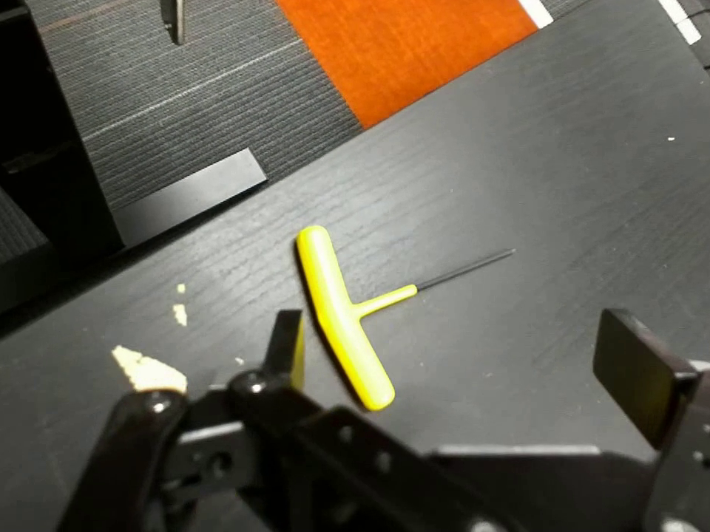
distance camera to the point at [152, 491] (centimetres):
8.4
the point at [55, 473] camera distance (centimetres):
19.0
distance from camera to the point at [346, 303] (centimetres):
22.9
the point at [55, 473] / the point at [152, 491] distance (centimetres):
13.5
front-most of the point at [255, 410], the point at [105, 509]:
point at [105, 509]
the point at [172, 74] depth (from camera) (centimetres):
103.9
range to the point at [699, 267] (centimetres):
30.6
